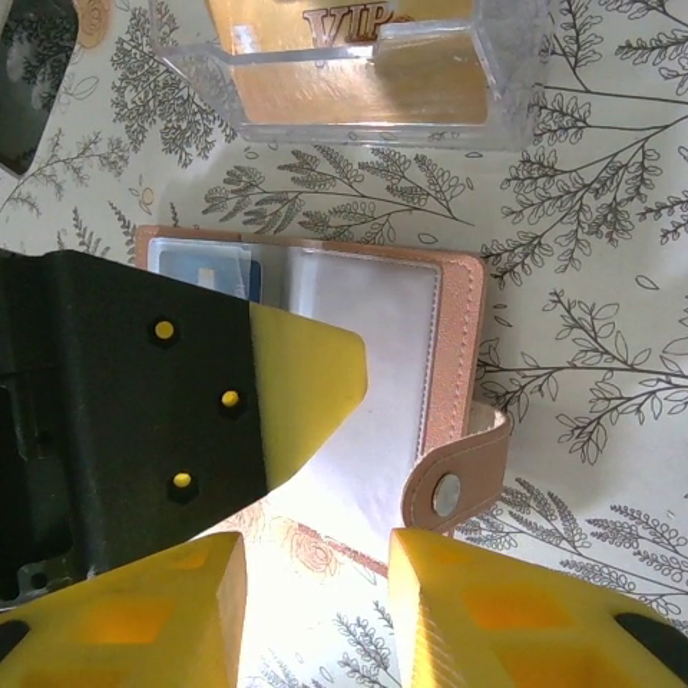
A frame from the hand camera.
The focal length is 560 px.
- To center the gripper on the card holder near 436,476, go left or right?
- Pretty sure it's right.
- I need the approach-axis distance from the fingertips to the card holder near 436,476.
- Approximately 2.7 centimetres.
